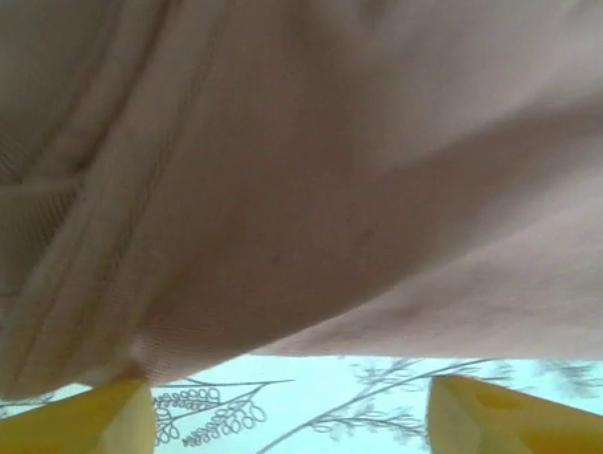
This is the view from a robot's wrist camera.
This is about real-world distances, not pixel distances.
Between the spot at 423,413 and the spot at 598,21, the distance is 9.6 centimetres.
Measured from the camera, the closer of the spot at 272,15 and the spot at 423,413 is the spot at 272,15.
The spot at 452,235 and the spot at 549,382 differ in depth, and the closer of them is the spot at 452,235.
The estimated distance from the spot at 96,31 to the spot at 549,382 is 13.3 centimetres.
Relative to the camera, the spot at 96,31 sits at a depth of 8.6 centimetres.
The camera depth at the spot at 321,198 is 10.3 centimetres.
